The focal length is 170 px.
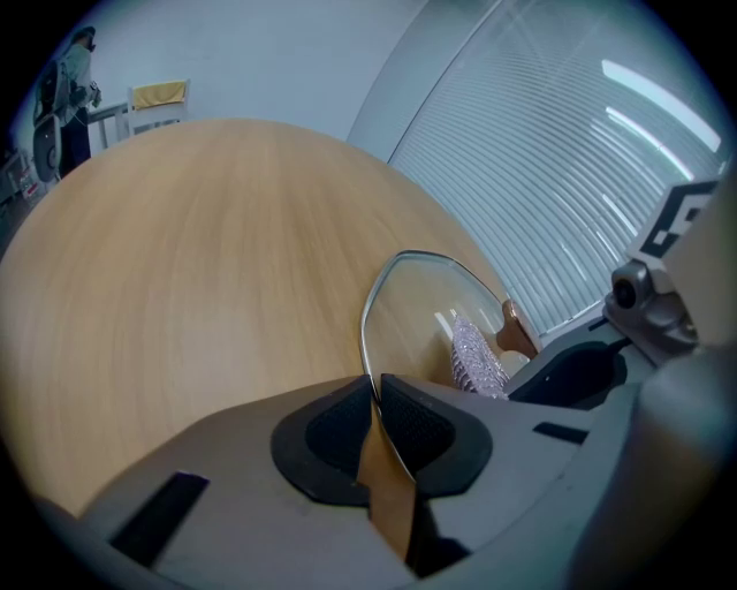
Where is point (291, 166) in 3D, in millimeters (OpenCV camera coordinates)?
(-132, -210, 240)

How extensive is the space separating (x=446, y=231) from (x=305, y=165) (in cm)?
32.4

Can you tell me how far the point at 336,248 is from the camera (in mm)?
180

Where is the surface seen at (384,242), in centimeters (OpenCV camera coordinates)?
(1.7, -6.5, 22.5)

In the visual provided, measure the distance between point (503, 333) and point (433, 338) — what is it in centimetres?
7.8

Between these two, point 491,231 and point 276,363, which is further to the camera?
point 491,231

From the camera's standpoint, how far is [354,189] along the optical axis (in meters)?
0.278

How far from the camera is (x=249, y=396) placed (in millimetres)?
82

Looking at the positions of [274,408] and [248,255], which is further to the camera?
[248,255]

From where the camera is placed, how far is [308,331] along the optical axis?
4.77 inches

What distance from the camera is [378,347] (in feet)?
0.450

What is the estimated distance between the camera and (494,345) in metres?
0.205

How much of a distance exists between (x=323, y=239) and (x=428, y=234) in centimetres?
21.5

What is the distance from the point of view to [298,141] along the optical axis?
1.075 ft

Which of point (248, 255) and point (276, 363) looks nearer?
point (276, 363)

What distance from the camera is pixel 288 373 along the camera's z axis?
100 millimetres

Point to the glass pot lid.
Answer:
(418, 308)

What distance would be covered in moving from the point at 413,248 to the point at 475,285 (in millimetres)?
137
